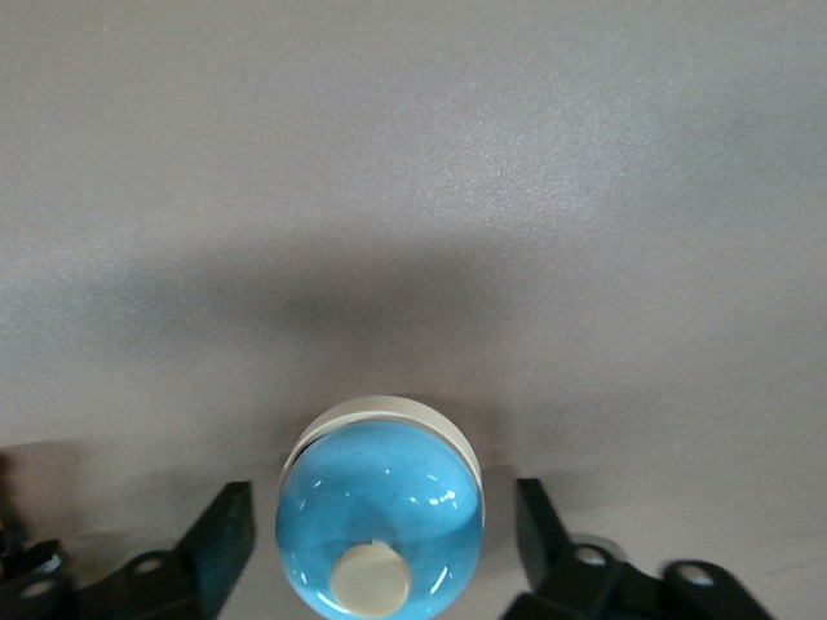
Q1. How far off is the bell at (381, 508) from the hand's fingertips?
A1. 1.7 in

